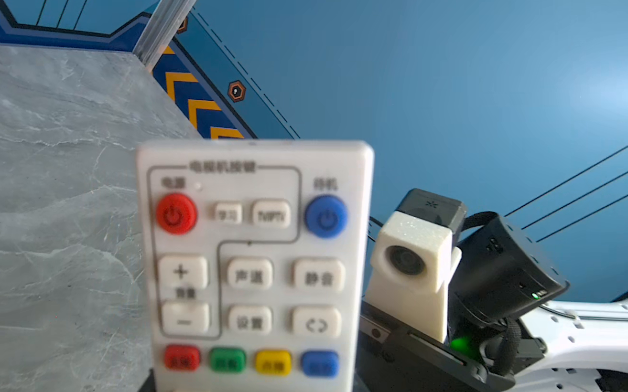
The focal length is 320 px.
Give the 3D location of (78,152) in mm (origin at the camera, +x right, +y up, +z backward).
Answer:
(-336, 60, -405)

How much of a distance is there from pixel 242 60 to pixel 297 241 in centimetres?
71.6

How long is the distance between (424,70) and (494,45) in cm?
10.9

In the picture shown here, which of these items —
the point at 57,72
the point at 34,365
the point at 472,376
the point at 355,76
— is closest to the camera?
the point at 472,376

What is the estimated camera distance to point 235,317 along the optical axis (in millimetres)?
68

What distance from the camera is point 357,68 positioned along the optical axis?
673 mm

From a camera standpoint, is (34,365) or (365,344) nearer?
(365,344)

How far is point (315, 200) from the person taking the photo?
0.066 m

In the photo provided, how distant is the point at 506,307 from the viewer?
9.98 inches

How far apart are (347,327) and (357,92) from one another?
2.153 ft

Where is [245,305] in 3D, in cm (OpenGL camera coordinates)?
(-1.5, -2.3, -6.8)

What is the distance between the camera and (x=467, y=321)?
26.6 cm

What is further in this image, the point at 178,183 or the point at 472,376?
the point at 472,376

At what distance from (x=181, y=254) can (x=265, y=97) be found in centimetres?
69.4

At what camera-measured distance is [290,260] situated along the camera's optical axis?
68mm

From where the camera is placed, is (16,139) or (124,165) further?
(124,165)

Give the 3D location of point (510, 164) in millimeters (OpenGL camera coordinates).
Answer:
(354, 53, -682)

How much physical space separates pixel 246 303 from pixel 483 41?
68.9 cm

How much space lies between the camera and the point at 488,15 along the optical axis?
616mm

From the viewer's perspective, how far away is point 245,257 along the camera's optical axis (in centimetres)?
6.6

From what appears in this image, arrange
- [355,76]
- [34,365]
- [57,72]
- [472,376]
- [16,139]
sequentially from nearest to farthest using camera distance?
1. [472,376]
2. [34,365]
3. [16,139]
4. [57,72]
5. [355,76]

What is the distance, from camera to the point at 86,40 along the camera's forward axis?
560mm

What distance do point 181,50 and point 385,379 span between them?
75.5cm
